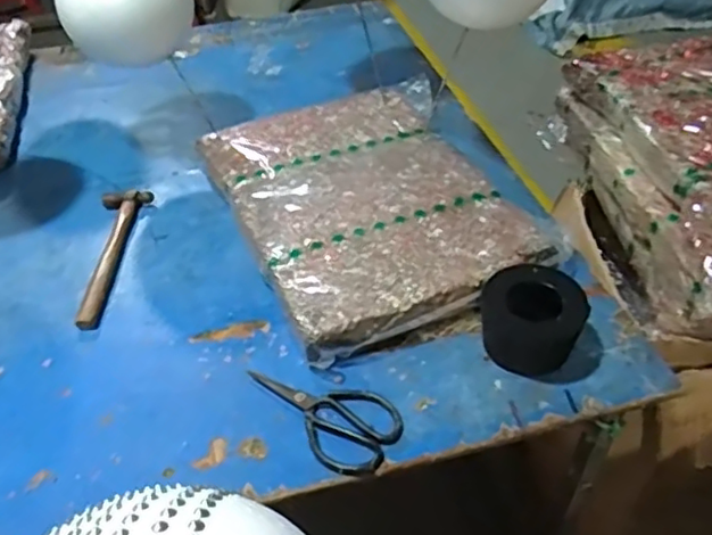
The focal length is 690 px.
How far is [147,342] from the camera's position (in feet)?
2.841

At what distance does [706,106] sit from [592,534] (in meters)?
0.748

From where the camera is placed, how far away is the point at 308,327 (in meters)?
0.800

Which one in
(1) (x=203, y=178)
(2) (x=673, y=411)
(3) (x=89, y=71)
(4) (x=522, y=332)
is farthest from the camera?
(3) (x=89, y=71)

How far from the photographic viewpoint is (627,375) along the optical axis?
80.4 cm

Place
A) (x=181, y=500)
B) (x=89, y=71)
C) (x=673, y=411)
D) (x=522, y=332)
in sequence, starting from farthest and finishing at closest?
(x=89, y=71), (x=673, y=411), (x=522, y=332), (x=181, y=500)

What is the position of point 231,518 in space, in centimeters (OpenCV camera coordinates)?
(-6.0, 12.0, 33.0)

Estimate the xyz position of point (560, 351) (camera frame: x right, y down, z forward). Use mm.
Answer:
(234, 96, 791)

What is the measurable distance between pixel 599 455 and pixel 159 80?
108.2cm

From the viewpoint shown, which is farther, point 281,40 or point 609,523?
point 281,40

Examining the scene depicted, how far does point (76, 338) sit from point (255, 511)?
60.7cm

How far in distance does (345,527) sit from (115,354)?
587 millimetres

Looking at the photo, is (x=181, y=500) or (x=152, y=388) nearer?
(x=181, y=500)

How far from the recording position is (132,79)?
1.425 metres

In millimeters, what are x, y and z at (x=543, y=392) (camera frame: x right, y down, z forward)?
(213, 142, 787)

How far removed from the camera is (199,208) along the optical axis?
1.087m

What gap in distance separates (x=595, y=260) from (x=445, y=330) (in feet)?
0.954

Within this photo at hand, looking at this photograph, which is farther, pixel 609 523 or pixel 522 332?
pixel 609 523

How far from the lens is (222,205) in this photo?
1091mm

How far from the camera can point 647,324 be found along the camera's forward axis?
92.4 cm

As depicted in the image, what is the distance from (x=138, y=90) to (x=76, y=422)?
827 millimetres

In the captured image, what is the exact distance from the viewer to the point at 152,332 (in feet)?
2.878

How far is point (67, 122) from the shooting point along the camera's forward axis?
1304 millimetres
